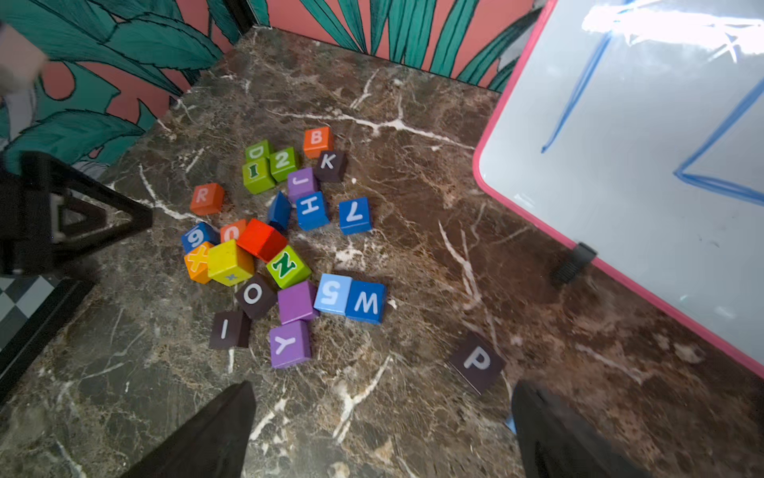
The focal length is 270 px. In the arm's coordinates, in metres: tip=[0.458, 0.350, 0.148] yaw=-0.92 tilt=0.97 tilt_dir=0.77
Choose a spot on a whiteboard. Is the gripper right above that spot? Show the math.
Whiteboard: pixel (641, 165)
Spot straight below the gripper: (407, 400)
Offset right in the picture ≈ 0.155 m
Offset up in the picture ≈ 0.119 m
Picture right, in the arm's axes = (cos(yaw), sin(yaw)) = (cos(-0.92), sin(-0.92)) = (0.606, -0.796)
Picture up, in the arm's axes = (-sin(yaw), cos(yaw)) = (0.796, 0.606)
Move = offset right * picture right + offset up * picture up = 0.155 * (0.606, -0.796) + 0.119 * (0.796, 0.606) = (0.189, -0.051) m
Goal = tip + move = (0.458, 0.350) + (0.189, -0.051) = (0.647, 0.299) m
Length of the move = sqrt(0.189^2 + (-0.051)^2) = 0.196 m
Lined up (within 0.02 m)? 0.196 >= 0.02, so no
